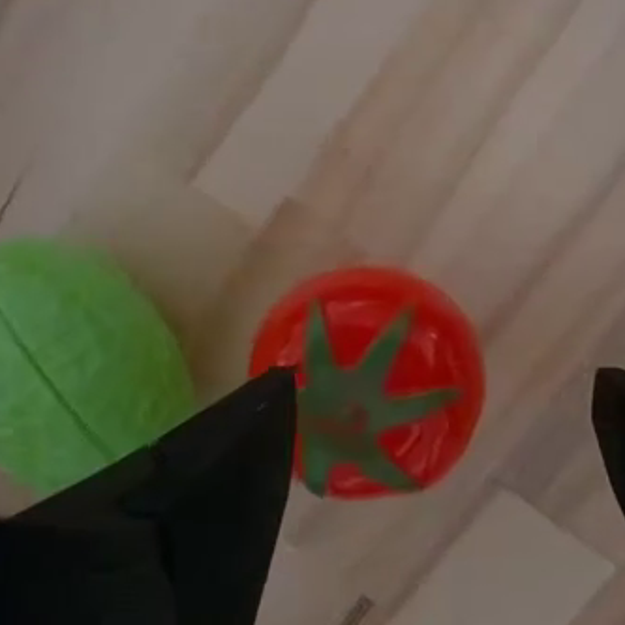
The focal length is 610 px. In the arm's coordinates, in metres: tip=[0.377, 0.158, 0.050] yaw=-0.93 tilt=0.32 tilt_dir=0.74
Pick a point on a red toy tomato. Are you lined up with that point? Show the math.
Red toy tomato: pixel (374, 331)
Spot straight below the gripper: (444, 388)
Gap right in the picture ≈ -0.014 m
Gap up in the picture ≈ 0.012 m
Picture right, in the arm's axes = (cos(yaw), sin(yaw)) = (cos(-0.93), sin(-0.93)) = (0.598, -0.802)
Picture up, in the arm's axes = (-sin(yaw), cos(yaw)) = (0.802, 0.598)
Move = gap right × picture right + gap up × picture up = -0.014 × (0.598, -0.802) + 0.012 × (0.802, 0.598) = (0.001, 0.018) m
Target = tip + move = (0.377, 0.158) + (0.001, 0.018) = (0.378, 0.176) m
Length of the move = √(0.001² + 0.018²) = 0.018 m
Lined up (within 0.02 m)? 0.018 < 0.02, so yes
